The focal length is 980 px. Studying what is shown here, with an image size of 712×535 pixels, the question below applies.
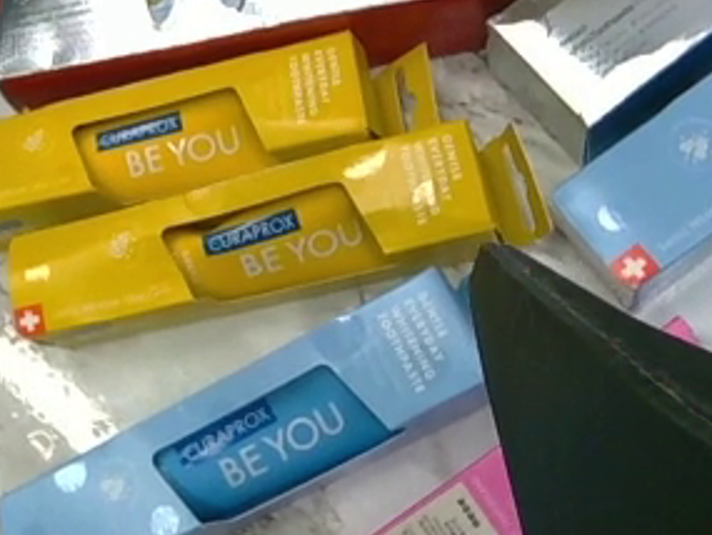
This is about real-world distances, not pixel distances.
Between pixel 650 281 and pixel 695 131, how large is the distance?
1.78 inches

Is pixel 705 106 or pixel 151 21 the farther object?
pixel 151 21

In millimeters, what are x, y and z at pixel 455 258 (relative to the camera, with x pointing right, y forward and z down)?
(31, 317, -3)

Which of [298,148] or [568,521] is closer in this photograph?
[568,521]

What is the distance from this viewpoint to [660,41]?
0.952ft

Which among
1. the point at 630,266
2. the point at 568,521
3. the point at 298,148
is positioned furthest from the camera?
the point at 298,148

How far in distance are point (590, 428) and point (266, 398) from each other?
203mm

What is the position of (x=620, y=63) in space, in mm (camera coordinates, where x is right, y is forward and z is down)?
(76, 291, -60)

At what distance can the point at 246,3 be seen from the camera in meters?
0.322

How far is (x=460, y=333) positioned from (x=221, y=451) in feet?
0.264

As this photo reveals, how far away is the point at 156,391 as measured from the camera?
34.2 cm

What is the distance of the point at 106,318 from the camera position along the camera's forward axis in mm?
314

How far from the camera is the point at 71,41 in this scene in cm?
33.3

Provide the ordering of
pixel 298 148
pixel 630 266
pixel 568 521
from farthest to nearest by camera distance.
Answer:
pixel 298 148, pixel 630 266, pixel 568 521

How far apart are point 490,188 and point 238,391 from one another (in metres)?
0.098

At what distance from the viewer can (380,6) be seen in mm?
312

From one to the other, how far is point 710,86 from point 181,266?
6.63 inches

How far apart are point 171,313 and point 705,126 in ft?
0.566

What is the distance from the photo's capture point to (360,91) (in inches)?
12.41

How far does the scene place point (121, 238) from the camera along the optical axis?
1.034 feet

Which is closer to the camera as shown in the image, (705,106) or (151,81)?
(705,106)

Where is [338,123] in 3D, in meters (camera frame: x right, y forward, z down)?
(-0.006, 0.313, -0.046)

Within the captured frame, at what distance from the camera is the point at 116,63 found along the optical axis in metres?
0.331
